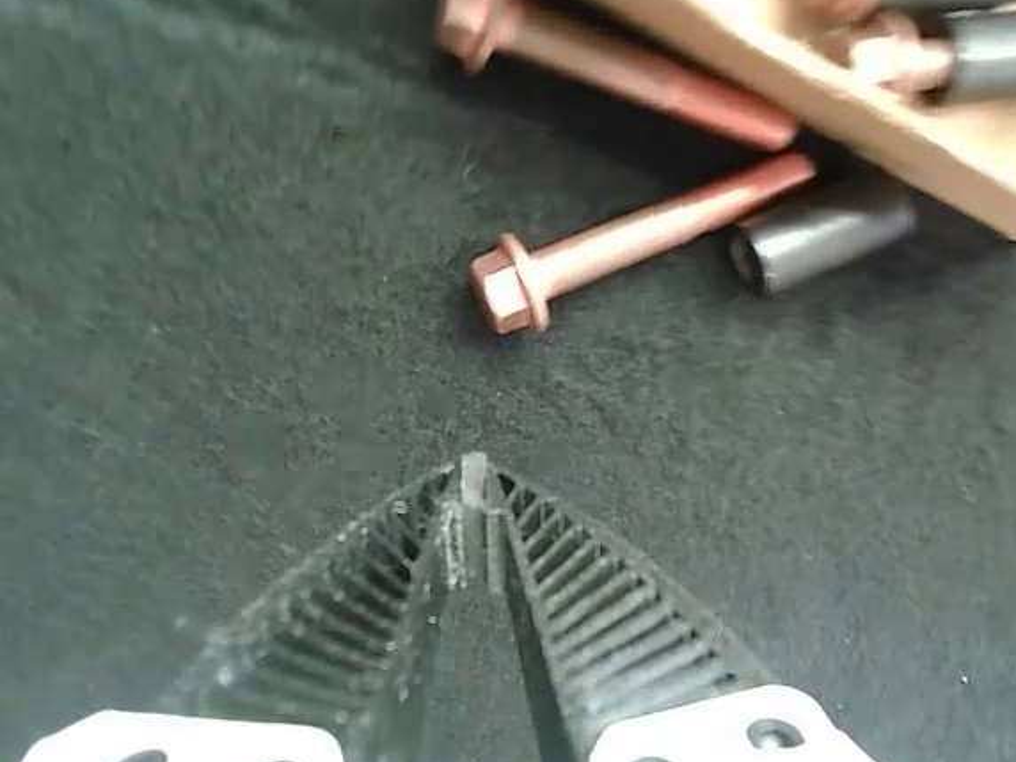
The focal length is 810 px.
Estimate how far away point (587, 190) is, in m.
0.164
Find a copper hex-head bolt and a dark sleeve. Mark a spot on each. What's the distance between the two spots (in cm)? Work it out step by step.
Copper hex-head bolt: pixel (640, 240), depth ~ 16.3 cm
Dark sleeve: pixel (826, 235), depth ~ 17.2 cm
Offset in the image plane ~ 4.1 cm
Depth offset = 17.2 - 16.3 = 0.9 cm
Total distance = sqrt(offset in the image plane**2 + depth offset**2) = sqrt(4.1**2 + 0.9**2) = 4.2 cm
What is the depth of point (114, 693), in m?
0.169
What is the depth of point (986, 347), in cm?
18.6
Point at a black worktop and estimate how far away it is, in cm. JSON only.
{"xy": [214, 226], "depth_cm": 15.2}
